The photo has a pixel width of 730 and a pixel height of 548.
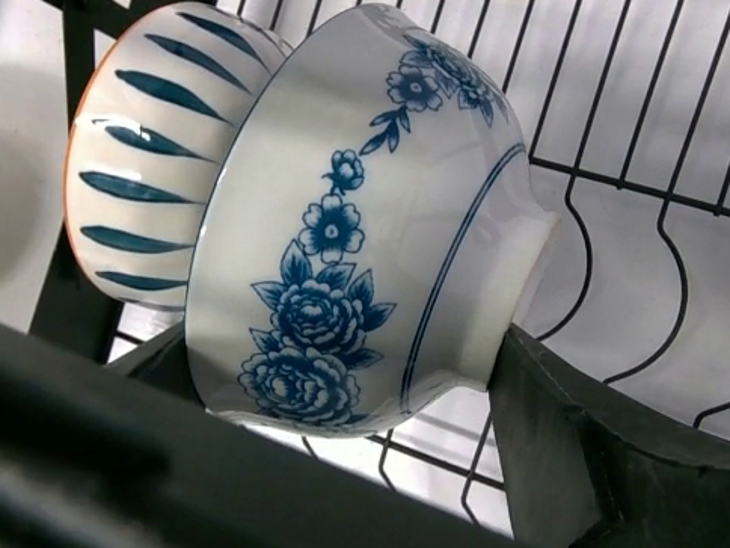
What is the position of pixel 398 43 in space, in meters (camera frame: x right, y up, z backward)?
(0.007, 0.048, -0.121)

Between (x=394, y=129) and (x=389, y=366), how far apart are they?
0.047 meters

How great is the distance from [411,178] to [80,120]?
112mm

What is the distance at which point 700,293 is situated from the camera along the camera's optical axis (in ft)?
0.738

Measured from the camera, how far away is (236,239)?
110 millimetres

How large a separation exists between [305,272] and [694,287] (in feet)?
0.587

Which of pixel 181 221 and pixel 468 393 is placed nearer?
pixel 181 221

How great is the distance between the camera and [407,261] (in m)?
0.114

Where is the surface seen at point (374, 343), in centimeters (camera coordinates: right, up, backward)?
(0.2, -1.4, -11.7)

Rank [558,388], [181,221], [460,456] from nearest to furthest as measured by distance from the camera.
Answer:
[558,388]
[181,221]
[460,456]

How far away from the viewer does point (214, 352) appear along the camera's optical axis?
0.120 meters

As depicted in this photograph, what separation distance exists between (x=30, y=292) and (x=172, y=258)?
0.181 meters

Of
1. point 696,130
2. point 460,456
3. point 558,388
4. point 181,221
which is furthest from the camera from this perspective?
point 460,456

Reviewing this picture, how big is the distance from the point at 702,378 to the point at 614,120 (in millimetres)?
105

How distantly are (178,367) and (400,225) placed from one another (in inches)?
2.15

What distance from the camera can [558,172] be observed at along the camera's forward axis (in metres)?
0.238

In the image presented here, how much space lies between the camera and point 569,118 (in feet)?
0.773

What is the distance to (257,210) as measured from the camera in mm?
109

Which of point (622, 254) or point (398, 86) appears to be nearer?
point (398, 86)

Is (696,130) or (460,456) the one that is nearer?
(696,130)

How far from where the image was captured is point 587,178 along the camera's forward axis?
0.767 ft

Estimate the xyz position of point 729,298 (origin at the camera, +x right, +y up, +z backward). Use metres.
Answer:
(0.138, -0.009, -0.222)

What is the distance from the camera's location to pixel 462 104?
0.395 ft
